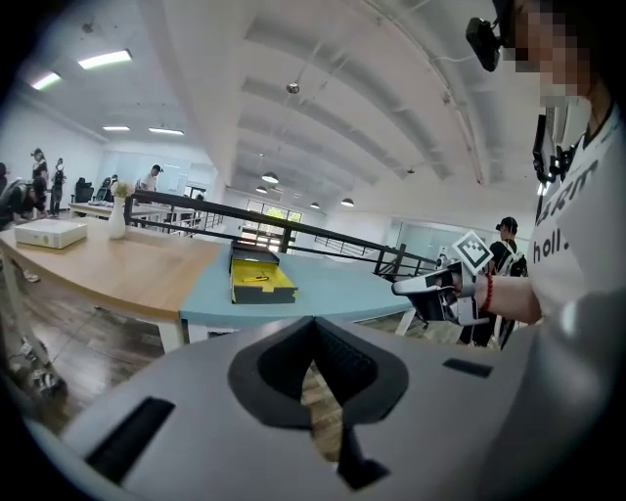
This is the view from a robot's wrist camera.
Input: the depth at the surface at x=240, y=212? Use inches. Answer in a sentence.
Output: The estimated depth of the surface at x=240, y=212 from the camera is 37.4 inches.
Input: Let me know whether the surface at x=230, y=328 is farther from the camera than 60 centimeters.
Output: No
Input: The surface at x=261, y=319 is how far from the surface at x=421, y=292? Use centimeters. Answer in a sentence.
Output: The distance of the surface at x=421, y=292 from the surface at x=261, y=319 is about 46.3 centimeters.
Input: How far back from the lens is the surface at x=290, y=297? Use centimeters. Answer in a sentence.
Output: The surface at x=290, y=297 appears at a camera distance of 58.4 centimeters.
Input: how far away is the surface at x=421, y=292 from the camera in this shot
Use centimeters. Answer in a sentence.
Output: From the lens, the surface at x=421, y=292 is about 23.0 centimeters away.
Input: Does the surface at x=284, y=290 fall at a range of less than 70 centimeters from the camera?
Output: Yes
